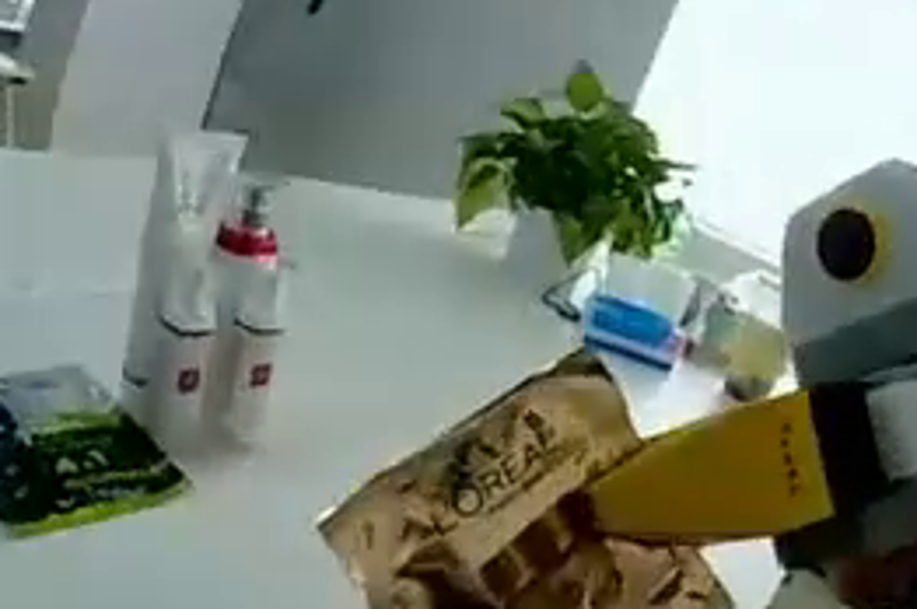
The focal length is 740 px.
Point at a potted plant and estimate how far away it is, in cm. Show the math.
Location: (582, 169)
Edges: (515, 241), (637, 120)
Size in pixels = sqrt((637 - 515)^2 + (241 - 120)^2) = 172 px
Actual size: about 28.3 cm
Distance = focal length * actual size / size in pixels = 740 * 28.3 / 172 = 121.8 cm
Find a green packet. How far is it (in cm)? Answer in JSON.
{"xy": [61, 463], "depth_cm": 33.6}
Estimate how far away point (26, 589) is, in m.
0.254
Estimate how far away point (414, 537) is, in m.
0.110
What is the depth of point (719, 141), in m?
2.413
